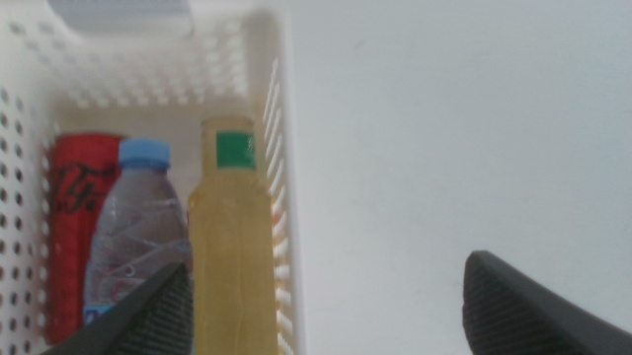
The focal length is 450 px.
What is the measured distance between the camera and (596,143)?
42.3 cm

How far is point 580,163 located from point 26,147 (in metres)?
0.455

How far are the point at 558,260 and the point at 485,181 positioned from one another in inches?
3.62

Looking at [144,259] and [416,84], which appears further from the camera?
[416,84]

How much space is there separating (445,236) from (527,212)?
0.261 ft

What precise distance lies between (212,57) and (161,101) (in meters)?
0.080

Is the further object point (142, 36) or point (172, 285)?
point (142, 36)

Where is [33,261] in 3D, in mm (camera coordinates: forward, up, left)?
(299, -57, 188)

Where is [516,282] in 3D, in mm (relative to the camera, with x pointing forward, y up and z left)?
(97, -23, -43)

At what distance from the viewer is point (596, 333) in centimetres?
7.7

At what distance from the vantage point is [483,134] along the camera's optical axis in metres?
0.414

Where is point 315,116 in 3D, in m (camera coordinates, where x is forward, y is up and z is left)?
(0.404, 0.055, 0.001)

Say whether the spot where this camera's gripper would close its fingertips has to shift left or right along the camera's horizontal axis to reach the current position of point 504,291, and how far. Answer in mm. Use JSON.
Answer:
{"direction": "right", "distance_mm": 36}

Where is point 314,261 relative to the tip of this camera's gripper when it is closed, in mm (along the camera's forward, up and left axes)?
(254, -40, 5)

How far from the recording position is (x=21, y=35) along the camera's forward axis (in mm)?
277

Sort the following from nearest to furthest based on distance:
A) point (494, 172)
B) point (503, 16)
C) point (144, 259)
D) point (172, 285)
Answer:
point (172, 285), point (144, 259), point (494, 172), point (503, 16)

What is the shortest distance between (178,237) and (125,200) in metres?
0.040

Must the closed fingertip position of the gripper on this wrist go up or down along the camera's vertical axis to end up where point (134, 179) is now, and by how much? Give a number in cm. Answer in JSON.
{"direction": "up", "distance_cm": 2.9}

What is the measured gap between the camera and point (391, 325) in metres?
0.368

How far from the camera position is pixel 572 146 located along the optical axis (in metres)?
0.420

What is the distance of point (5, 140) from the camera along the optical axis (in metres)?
0.278

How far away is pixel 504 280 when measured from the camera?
0.324 feet

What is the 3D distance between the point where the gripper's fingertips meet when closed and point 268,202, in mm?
182

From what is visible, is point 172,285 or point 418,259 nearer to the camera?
point 172,285

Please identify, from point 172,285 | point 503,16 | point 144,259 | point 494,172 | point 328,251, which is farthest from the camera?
point 503,16

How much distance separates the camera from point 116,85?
1.102 ft

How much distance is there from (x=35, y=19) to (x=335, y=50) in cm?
24.2
